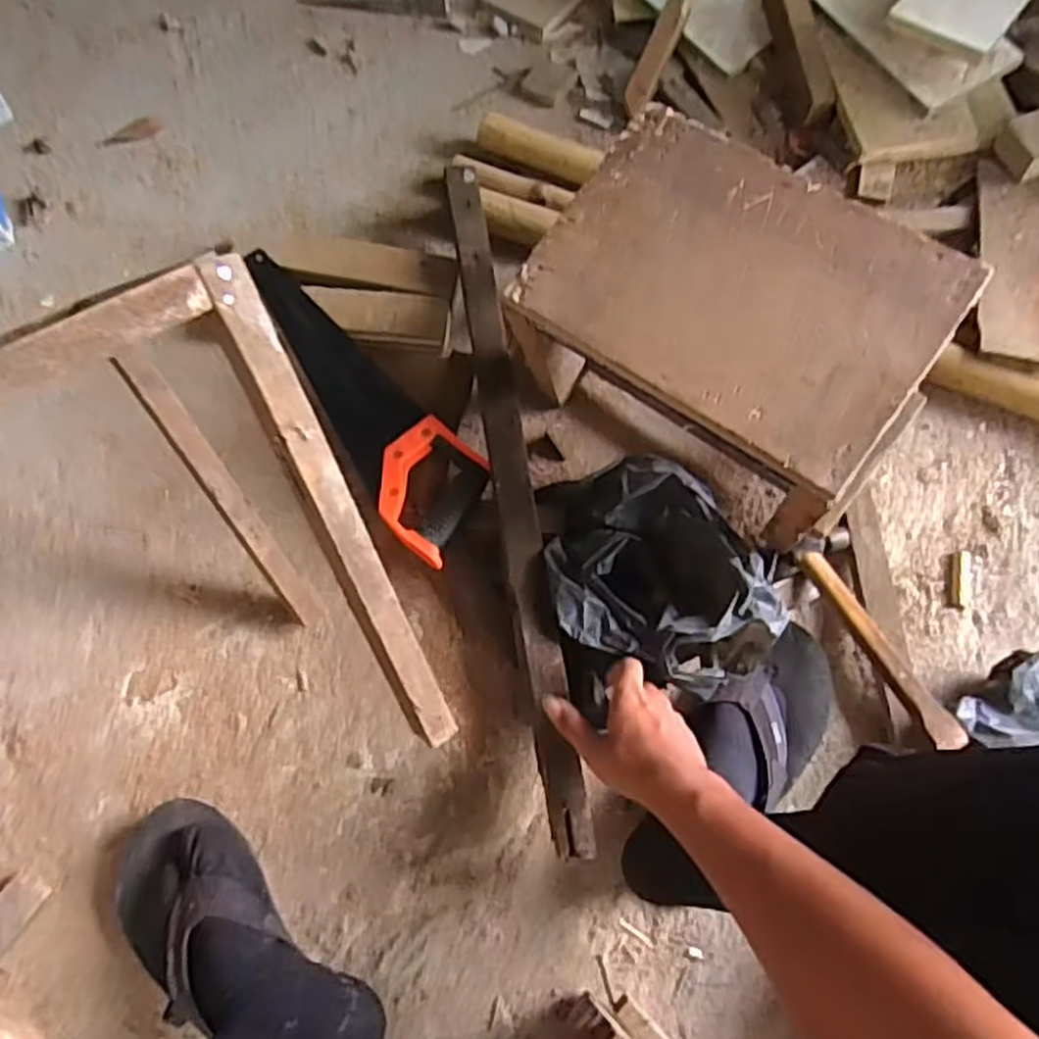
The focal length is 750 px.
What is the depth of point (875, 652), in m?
0.697
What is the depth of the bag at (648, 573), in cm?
70.4
